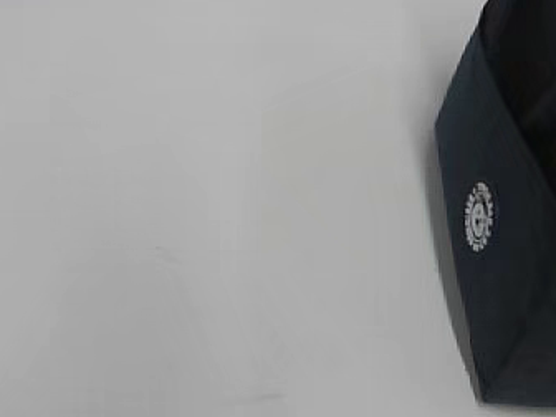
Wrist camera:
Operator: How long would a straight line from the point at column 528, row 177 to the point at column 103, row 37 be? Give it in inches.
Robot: 14.6 in.
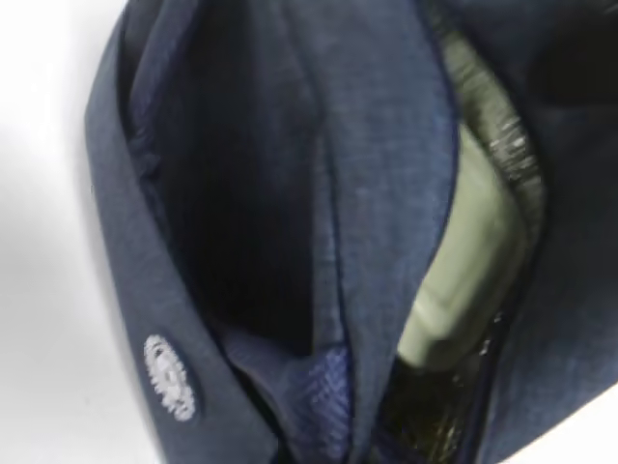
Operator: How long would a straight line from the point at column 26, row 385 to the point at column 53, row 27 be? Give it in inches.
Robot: 8.7 in.
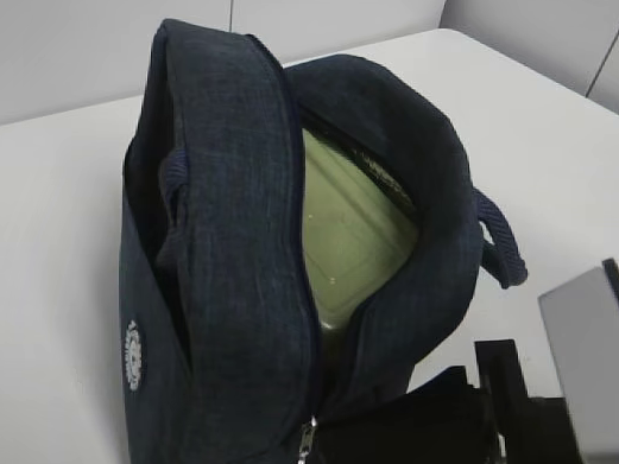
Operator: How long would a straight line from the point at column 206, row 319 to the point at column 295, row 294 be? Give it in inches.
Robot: 1.4 in.
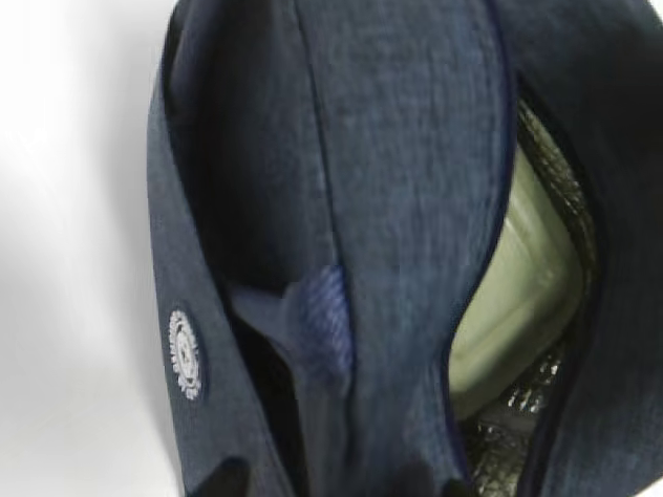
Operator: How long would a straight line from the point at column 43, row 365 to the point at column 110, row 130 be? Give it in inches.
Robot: 5.6 in.
